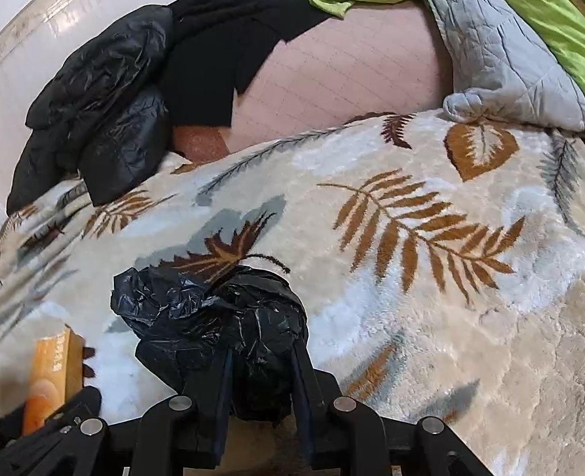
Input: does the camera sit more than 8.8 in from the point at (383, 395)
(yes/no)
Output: No.
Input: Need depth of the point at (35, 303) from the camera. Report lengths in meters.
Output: 0.236 m.
